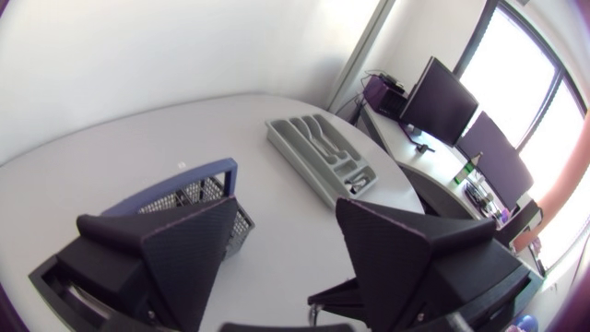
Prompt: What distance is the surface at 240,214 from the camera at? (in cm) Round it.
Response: approximately 34 centimetres

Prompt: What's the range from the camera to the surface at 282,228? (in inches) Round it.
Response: approximately 18 inches

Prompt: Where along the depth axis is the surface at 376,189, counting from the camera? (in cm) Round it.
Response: approximately 70 centimetres

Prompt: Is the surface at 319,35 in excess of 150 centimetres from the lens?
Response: no

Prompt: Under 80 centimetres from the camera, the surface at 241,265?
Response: yes

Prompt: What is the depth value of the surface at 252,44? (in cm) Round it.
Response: approximately 72 centimetres

